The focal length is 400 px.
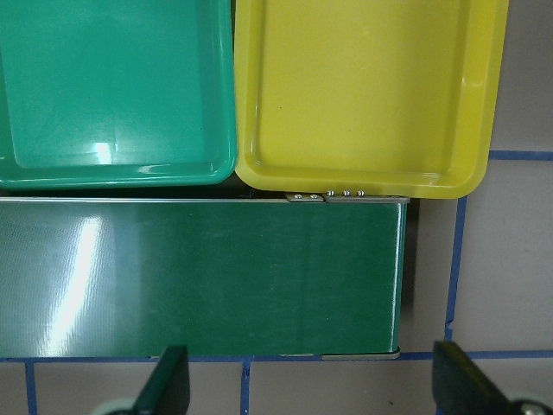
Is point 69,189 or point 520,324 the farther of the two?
point 520,324

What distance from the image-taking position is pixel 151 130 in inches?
16.36

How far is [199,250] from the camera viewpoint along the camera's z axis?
371mm

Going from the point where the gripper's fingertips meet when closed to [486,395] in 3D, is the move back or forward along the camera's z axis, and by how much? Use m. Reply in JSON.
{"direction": "back", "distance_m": 0.050}

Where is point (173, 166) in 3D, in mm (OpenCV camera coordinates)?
(-108, -44, 417)

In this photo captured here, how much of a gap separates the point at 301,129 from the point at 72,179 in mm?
238

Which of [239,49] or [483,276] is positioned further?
[483,276]

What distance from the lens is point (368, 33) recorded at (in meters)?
0.41

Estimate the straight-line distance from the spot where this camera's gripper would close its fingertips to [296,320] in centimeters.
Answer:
23.2

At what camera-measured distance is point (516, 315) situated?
0.48 metres

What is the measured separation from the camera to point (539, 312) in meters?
0.48

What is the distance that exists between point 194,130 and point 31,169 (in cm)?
17.4

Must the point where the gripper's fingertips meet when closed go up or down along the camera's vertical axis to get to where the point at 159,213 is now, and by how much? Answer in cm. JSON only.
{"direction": "up", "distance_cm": 5.3}

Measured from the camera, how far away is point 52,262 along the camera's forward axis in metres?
0.37

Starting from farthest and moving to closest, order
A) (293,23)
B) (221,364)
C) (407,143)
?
(221,364) → (407,143) → (293,23)

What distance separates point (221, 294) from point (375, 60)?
28.6cm

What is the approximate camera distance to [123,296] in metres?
0.38

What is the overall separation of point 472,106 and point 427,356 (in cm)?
29.4

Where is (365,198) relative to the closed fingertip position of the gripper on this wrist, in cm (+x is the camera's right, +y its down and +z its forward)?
(6.9, -6.7, 21.1)

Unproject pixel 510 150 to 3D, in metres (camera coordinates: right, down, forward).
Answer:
(0.260, -0.065, 0.447)

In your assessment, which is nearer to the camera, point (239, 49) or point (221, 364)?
point (239, 49)

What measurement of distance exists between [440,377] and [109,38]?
1.355 ft

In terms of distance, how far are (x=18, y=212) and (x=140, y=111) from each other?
0.15 m

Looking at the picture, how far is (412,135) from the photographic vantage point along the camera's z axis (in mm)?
436

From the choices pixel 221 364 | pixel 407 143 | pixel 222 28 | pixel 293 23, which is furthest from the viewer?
pixel 221 364

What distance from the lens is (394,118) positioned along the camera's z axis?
0.43 metres

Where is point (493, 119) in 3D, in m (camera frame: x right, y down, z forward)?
(0.238, -0.098, 0.440)
